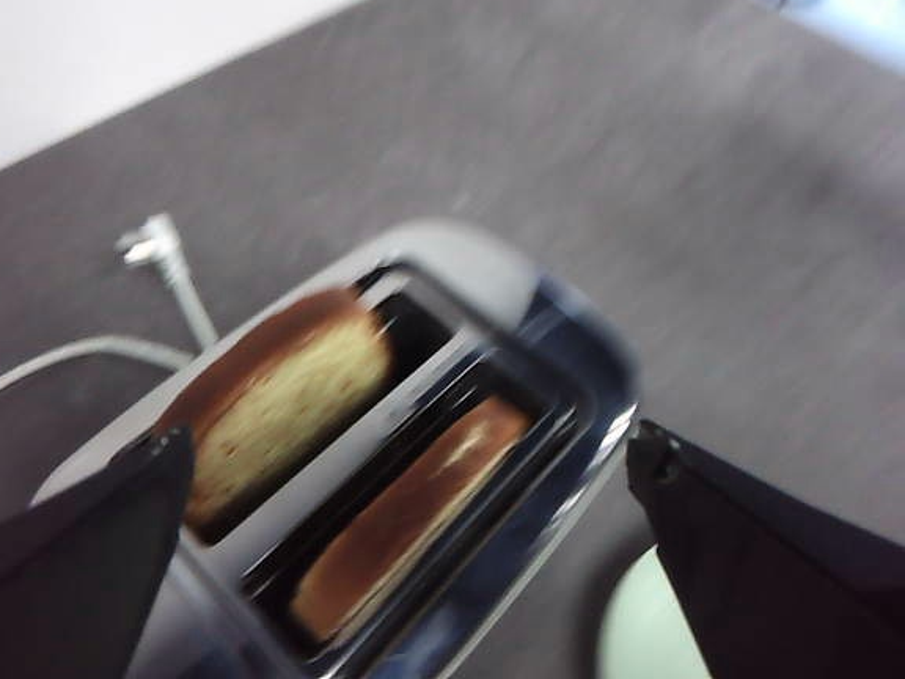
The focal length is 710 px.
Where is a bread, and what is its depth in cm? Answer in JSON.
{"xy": [387, 538], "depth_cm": 25.3}
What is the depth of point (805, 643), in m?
0.08
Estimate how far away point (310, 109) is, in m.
0.66
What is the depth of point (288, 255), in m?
0.56
